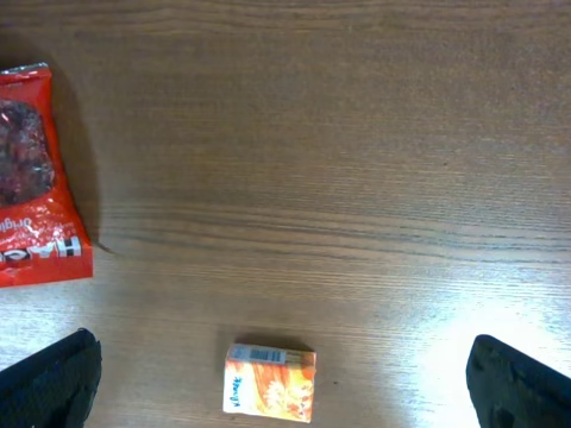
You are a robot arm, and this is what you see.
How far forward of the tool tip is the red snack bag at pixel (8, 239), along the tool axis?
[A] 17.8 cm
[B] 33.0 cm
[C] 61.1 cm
[A]

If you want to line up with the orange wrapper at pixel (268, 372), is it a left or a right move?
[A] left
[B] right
[A]

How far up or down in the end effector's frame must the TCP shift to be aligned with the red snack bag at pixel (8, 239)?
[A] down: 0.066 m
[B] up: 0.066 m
[A]

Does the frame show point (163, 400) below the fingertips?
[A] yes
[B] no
[A]

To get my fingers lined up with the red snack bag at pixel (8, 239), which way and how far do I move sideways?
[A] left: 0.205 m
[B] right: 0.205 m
[A]

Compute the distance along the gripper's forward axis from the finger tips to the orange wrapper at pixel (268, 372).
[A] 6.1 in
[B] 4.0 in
[A]

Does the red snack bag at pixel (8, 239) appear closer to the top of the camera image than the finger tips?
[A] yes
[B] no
[A]

